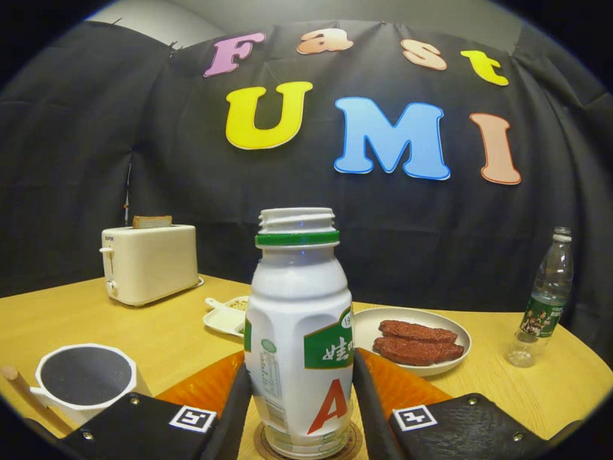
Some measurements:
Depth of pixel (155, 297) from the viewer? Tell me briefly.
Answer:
Measured from the camera, pixel (155, 297) is 422 millimeters away.
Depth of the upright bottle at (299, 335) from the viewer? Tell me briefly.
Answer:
Measured from the camera, the upright bottle at (299, 335) is 92 millimeters away.
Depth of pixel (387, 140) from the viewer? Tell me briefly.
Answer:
Measured from the camera, pixel (387, 140) is 668 millimeters away.
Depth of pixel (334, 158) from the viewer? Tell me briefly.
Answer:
Measured from the camera, pixel (334, 158) is 713 millimeters away.
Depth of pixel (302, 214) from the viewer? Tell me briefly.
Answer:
Measured from the camera, pixel (302, 214) is 108 millimeters away.
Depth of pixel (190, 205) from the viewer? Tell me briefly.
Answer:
Measured from the camera, pixel (190, 205) is 871 millimeters away.
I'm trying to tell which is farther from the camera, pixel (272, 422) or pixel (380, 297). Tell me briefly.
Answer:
Seen from the camera, of pixel (272, 422) and pixel (380, 297) the further one is pixel (380, 297).
